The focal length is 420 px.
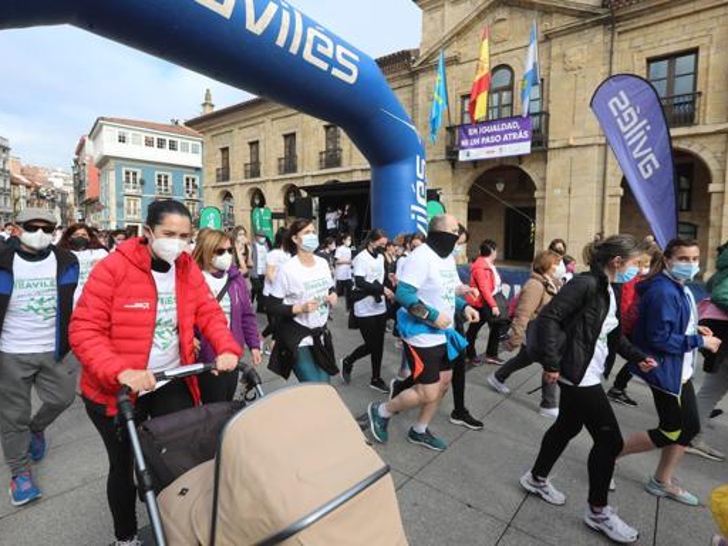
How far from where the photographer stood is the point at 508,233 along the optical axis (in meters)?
19.6

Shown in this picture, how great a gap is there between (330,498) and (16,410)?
2.66 meters

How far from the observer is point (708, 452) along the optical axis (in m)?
3.40

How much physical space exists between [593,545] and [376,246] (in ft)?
14.3

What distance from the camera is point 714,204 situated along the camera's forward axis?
41.3 ft

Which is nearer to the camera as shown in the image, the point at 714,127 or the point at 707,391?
the point at 707,391

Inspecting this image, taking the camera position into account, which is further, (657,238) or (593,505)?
(657,238)

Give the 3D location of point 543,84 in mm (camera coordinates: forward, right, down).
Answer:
(15232, 6637, -6942)

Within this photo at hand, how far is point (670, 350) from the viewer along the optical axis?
102 inches

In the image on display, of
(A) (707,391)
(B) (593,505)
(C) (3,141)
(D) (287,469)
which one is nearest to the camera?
(D) (287,469)

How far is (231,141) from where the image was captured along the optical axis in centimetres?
2727

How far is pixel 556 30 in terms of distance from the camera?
14.5m

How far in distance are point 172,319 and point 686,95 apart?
16426 millimetres

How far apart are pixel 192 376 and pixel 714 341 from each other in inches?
128

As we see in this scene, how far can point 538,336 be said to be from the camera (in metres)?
2.54

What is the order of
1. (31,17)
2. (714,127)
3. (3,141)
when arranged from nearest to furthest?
1. (31,17)
2. (714,127)
3. (3,141)

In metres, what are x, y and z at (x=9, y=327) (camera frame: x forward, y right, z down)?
(2.85, -2.31, 0.36)

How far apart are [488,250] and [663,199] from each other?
2.13m

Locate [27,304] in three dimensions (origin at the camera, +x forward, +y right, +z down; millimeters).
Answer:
(2872, -2209, 210)

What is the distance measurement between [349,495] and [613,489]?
8.63 feet

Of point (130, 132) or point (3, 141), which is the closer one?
point (130, 132)

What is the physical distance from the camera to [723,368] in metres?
3.53

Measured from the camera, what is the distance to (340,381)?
5.09m
